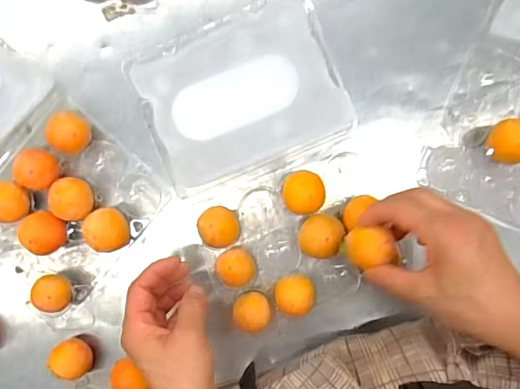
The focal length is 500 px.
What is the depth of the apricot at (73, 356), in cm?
52.7
